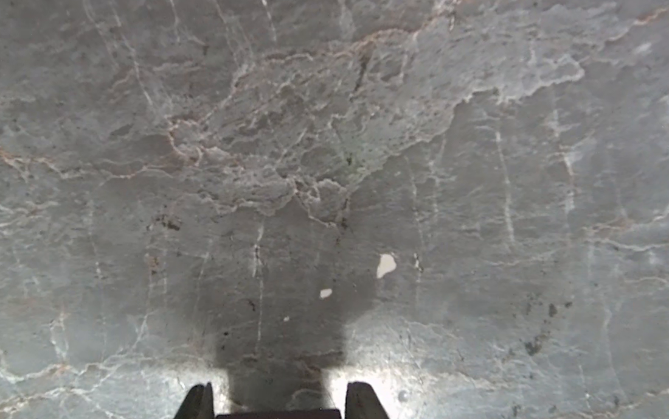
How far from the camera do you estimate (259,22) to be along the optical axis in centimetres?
8.8

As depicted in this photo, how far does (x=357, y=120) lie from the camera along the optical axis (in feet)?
0.316

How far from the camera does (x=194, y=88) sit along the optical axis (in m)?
0.089

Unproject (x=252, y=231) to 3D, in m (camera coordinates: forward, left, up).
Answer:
(0.099, 0.021, -0.005)

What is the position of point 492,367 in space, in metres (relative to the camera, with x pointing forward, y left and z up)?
(0.115, -0.040, -0.038)

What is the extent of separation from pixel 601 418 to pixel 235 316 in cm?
10.1

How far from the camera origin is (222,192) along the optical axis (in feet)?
0.314

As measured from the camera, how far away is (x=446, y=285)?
0.356 ft

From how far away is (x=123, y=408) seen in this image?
0.105 metres

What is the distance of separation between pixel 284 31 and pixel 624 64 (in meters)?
0.079

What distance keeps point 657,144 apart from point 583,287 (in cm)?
3.6

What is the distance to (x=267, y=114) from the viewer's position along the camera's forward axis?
0.305ft

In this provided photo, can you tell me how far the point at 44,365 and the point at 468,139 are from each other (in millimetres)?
119

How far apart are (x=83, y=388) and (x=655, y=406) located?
15.2 centimetres

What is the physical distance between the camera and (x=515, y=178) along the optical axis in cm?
10.5

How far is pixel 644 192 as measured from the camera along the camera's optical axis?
110 millimetres

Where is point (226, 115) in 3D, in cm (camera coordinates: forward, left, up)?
(9.2, 2.6, 2.1)

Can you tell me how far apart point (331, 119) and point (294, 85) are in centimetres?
1.1
